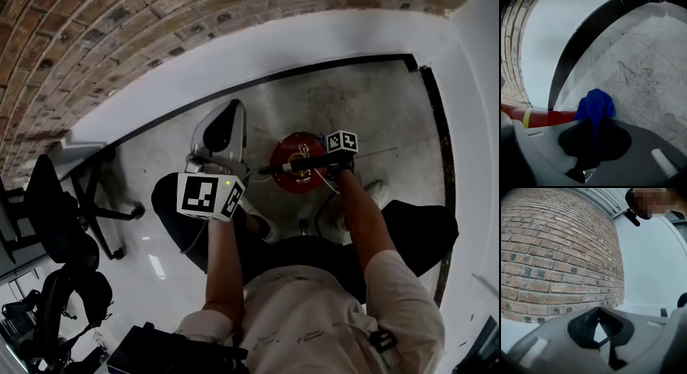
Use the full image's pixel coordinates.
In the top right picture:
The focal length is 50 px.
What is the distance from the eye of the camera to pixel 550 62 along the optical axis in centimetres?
24.3

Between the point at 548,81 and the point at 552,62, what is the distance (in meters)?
0.17

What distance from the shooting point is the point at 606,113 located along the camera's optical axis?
101mm

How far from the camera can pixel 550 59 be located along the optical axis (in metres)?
0.23

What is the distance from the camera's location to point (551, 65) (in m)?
0.26

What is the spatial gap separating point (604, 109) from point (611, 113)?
1.7cm

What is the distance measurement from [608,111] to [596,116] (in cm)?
2.6

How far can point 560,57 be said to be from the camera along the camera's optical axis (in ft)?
0.78

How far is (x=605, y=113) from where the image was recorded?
0.10m

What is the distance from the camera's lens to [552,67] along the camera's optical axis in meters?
0.27

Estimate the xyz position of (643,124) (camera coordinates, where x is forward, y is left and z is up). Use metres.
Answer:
(0.056, -0.072, -0.047)

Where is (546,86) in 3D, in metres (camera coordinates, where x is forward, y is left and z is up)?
(0.383, 0.404, 0.051)

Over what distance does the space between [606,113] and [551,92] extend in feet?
1.84

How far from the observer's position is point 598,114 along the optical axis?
97 millimetres
